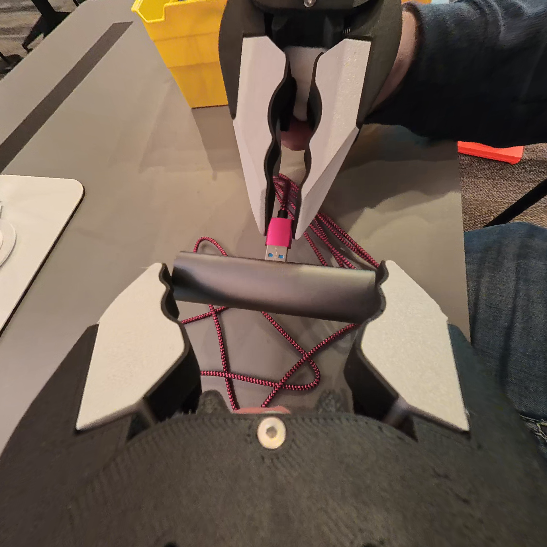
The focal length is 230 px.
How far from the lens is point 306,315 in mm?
124

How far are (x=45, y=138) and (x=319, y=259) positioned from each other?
443 millimetres

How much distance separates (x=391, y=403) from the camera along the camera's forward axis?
5.9 cm

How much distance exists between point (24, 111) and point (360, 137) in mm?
533

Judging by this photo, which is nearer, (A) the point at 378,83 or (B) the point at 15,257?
(A) the point at 378,83

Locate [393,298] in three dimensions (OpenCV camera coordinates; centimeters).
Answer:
(4.8, 1.0, 9.1)

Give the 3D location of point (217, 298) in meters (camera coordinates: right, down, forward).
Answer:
(-0.031, 0.014, 0.126)

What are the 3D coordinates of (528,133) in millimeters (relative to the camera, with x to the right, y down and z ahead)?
(243, -133, 218)

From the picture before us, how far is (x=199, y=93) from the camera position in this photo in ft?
0.993

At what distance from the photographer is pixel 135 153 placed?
30.3cm

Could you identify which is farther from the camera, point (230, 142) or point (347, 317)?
point (230, 142)

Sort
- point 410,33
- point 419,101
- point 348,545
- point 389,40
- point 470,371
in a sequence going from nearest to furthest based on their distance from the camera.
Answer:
point 348,545, point 470,371, point 389,40, point 410,33, point 419,101

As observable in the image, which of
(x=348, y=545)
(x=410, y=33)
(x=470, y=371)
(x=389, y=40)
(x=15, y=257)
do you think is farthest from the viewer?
(x=15, y=257)

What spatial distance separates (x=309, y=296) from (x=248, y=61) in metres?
0.129

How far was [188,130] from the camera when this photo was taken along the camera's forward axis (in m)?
0.309

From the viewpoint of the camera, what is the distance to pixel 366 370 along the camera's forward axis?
6.6 centimetres

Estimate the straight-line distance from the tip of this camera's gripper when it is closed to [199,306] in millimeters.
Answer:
103

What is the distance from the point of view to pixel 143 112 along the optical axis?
33.6 centimetres

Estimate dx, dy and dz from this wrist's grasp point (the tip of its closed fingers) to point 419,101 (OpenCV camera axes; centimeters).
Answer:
(12.8, -14.0, 5.8)

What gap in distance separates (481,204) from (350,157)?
110.4cm

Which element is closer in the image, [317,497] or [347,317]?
[317,497]

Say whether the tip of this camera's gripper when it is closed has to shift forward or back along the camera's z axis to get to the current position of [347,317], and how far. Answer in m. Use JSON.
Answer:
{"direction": "back", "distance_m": 0.023}

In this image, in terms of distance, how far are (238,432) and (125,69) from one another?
0.566 meters

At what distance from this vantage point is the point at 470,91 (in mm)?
193

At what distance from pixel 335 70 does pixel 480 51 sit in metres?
0.153

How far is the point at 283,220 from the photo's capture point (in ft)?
0.424

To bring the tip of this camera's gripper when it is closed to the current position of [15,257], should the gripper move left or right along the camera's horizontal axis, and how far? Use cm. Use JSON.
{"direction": "left", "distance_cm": 28.5}
